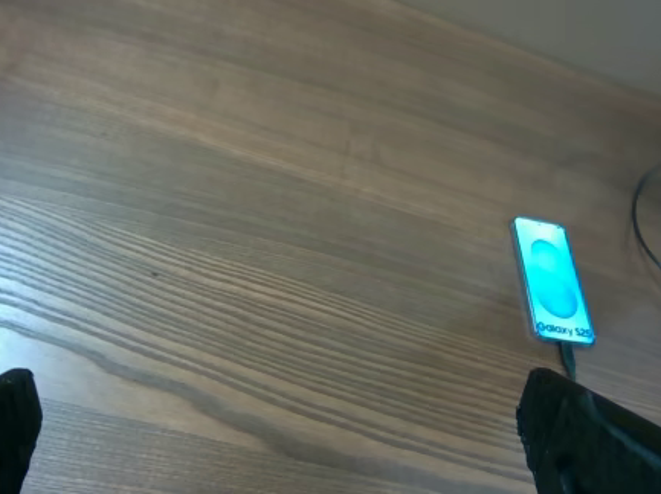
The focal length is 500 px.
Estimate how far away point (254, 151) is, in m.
0.530
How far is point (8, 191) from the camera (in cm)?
43.7
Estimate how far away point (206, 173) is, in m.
0.500
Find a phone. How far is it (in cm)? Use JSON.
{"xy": [548, 273], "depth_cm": 54.4}
